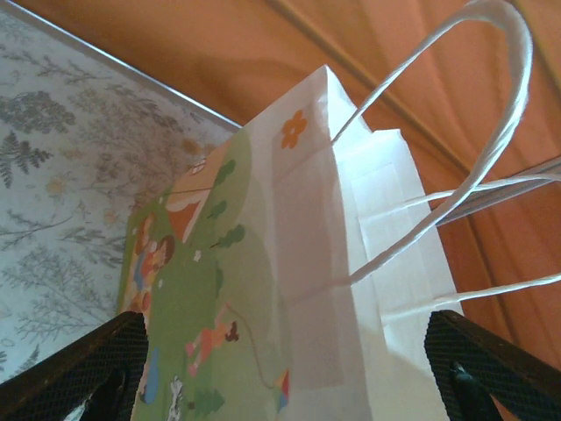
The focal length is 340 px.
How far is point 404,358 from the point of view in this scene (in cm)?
22.4

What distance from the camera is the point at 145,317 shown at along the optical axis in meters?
0.28

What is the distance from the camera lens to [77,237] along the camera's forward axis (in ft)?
1.07

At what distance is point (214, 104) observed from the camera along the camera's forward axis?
1.831 ft

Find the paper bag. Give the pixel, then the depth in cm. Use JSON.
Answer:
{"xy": [263, 289], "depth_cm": 19.2}

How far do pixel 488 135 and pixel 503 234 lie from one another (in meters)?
0.26

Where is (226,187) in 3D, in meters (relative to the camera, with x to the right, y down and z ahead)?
(-0.039, -0.016, 0.246)

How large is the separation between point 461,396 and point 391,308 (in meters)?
0.17

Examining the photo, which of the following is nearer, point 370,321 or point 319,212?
point 319,212

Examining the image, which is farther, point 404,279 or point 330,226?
point 404,279

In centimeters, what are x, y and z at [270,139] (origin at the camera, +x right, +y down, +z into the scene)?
(-0.7, -4.6, 22.3)

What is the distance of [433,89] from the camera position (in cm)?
56.6

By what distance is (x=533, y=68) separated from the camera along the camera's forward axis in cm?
53.5

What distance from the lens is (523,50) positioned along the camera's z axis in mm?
77

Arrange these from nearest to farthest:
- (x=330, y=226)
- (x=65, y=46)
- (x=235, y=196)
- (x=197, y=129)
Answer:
(x=330, y=226) → (x=235, y=196) → (x=65, y=46) → (x=197, y=129)

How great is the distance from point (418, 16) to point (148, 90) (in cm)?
37.9

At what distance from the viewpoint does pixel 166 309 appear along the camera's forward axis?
0.848 ft

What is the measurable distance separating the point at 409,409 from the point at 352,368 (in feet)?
0.32
